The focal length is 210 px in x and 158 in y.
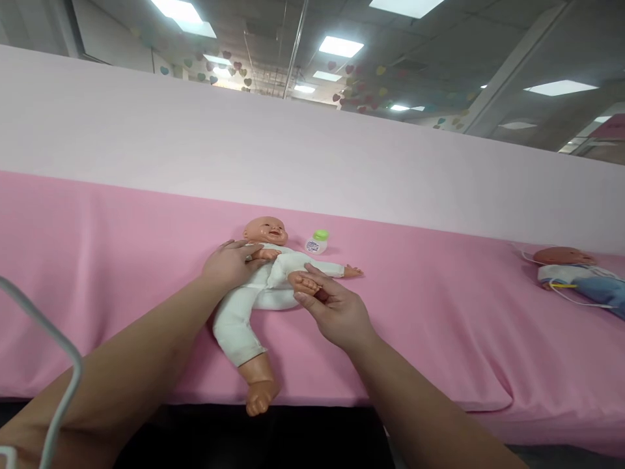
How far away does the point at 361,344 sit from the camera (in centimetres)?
28.7

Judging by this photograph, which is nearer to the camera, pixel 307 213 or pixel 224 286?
pixel 224 286

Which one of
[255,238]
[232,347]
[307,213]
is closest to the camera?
[232,347]

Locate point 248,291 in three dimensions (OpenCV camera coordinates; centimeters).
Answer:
(-11.0, 13.2, 34.6)

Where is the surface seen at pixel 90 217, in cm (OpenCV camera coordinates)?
(-64.1, -6.6, 49.0)

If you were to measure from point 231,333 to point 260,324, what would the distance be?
0.08 metres

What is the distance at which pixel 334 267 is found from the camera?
20.59 inches

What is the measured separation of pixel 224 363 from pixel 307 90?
233.74 inches

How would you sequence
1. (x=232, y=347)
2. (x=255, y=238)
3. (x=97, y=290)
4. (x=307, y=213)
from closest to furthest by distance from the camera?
1. (x=232, y=347)
2. (x=97, y=290)
3. (x=255, y=238)
4. (x=307, y=213)

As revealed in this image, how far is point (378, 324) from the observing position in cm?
43.0

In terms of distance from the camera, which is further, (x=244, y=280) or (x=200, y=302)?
(x=244, y=280)

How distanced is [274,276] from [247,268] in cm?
5.5

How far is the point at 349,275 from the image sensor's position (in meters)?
0.55

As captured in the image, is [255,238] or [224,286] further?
[255,238]

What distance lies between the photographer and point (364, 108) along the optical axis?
6.476 ft

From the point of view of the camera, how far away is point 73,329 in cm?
24.4

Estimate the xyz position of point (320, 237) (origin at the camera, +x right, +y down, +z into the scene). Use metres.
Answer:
(0.018, 0.011, 0.586)

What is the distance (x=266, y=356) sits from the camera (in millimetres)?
282

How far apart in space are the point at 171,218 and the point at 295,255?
47.2 cm

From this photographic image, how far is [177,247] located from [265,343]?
0.35 meters

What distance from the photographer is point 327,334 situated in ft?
0.97

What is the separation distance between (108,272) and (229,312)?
0.29m

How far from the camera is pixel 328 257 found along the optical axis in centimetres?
62.0
